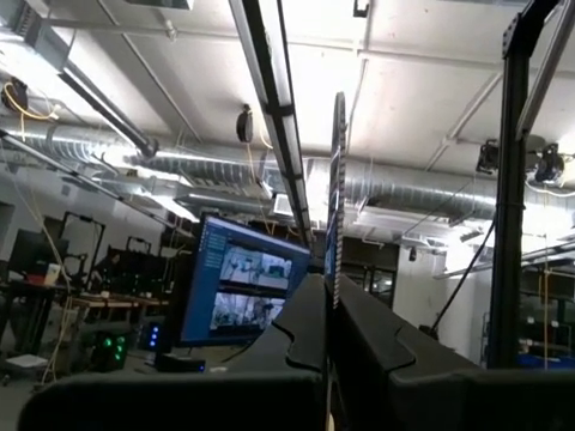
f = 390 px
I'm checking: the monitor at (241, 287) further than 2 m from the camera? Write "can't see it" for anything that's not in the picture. no
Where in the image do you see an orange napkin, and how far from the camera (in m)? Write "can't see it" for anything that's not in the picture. can't see it
